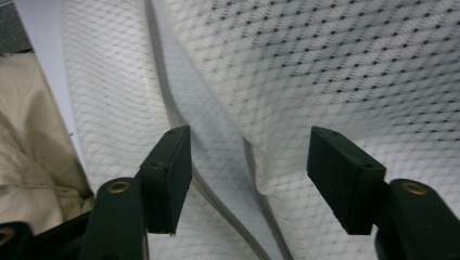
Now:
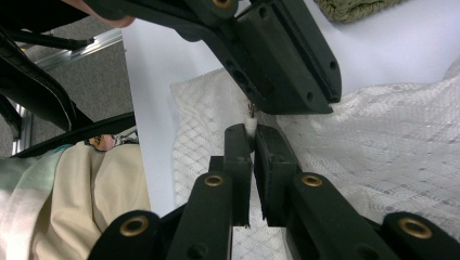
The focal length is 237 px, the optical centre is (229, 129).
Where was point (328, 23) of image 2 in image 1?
out of view
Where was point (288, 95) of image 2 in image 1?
on the gripper
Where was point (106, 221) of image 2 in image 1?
[5, 113]
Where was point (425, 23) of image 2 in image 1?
out of view
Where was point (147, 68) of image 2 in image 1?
out of view
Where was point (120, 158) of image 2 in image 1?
[12, 63]
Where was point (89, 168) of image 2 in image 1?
out of view
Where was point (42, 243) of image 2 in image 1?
out of view
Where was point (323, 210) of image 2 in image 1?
on the gripper
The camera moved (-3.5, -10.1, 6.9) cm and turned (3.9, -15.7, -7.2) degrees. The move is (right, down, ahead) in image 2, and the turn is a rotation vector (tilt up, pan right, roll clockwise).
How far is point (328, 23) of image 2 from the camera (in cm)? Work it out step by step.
Match in image 1: out of view, so can't triangulate
Estimated depth ≈ 16.3 cm
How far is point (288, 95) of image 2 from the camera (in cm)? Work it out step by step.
Match in image 1: it moves with the camera, so can't triangulate
Estimated depth ≈ 7.1 cm
